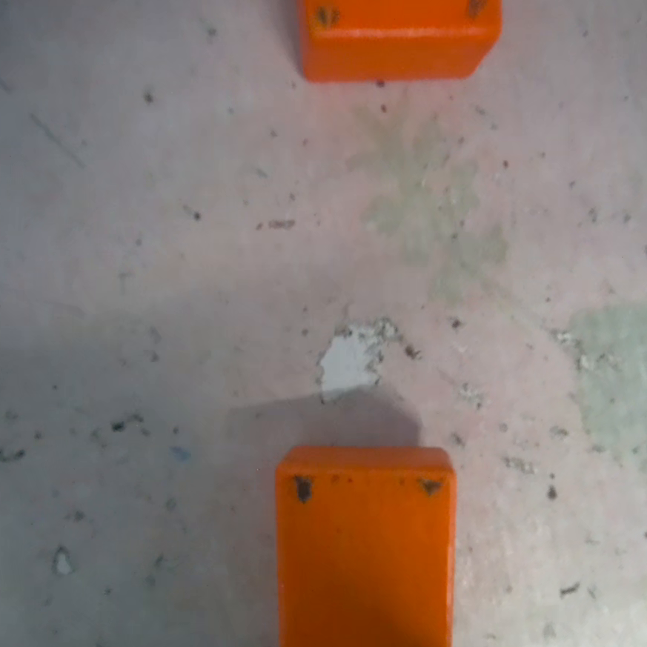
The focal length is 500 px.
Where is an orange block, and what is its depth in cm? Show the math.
Position in the image: (362, 502)
Edge pixels: (280, 629), (450, 629)
Size in pixels = 450 - 280 = 170 px
Physical size ≈ 2.7 cm
Depth = focal length × physical size / size in pixels = 500 × 2.7 / 170 = 7.9 cm
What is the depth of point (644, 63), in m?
0.09
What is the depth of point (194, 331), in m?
0.08
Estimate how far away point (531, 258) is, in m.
0.09
